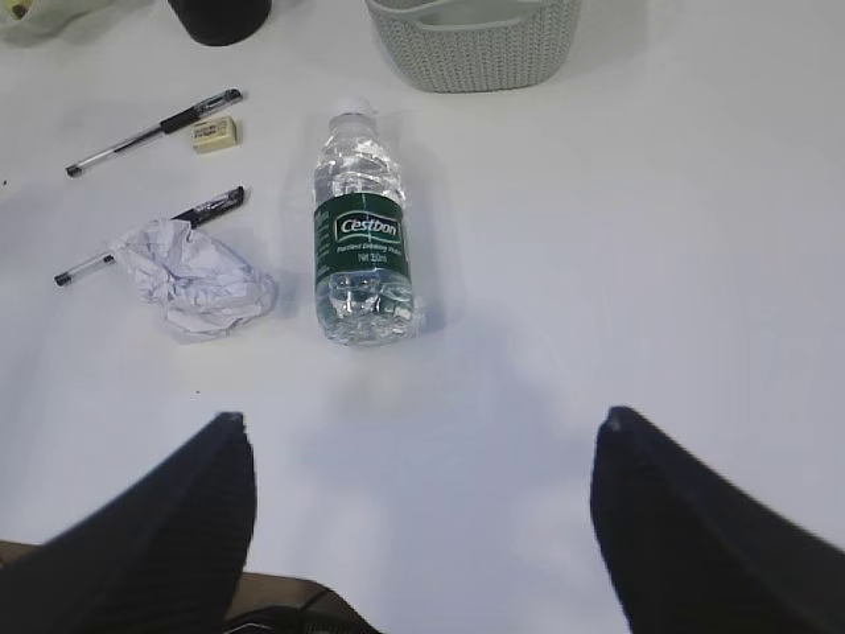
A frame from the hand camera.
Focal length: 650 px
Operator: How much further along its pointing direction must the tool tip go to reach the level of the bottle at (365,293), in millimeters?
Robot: 244 mm from the fingertips.
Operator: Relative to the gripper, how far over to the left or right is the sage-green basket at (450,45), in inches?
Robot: That's 1.1 in to the right.
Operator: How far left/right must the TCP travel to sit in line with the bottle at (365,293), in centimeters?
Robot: Roughly 2.7 cm to the left.
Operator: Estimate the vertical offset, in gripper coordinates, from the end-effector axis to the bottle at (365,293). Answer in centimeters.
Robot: Shift 8.4 cm down.
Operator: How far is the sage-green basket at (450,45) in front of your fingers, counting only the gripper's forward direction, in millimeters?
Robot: 359 mm more.
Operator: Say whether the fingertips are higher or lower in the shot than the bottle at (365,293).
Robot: In the shot, the fingertips appear lower than the bottle at (365,293).
